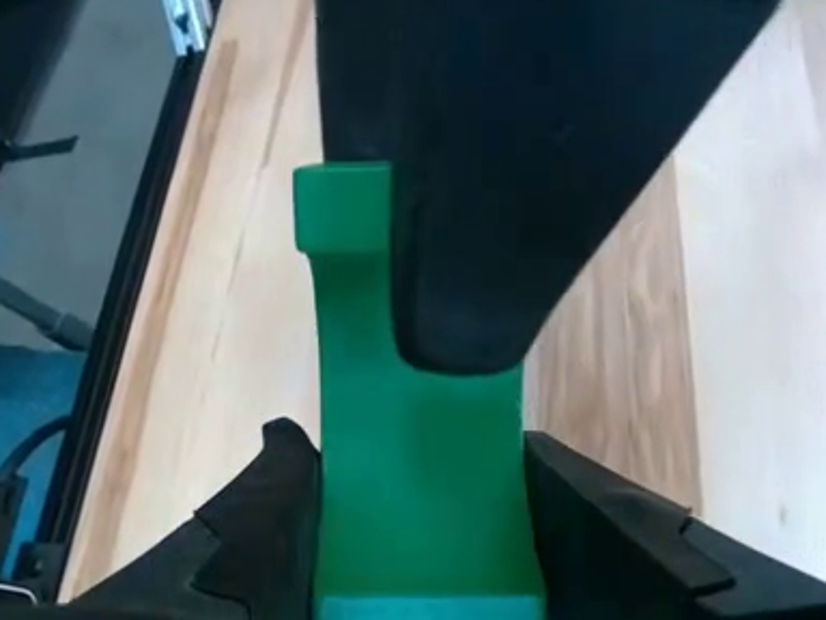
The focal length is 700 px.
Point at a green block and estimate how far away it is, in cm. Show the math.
Pixel: (420, 498)
Edge pixels: (320, 414), (520, 404)
Size in the image = √((520 − 320)² + (414 − 404)²) = 200 px
True size ≈ 2.7 cm
Depth = focal length × true size ÷ size in the image = 700 × 2.7 ÷ 200 = 9.5 cm
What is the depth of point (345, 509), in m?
0.089
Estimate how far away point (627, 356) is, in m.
0.221
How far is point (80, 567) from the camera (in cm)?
27.5
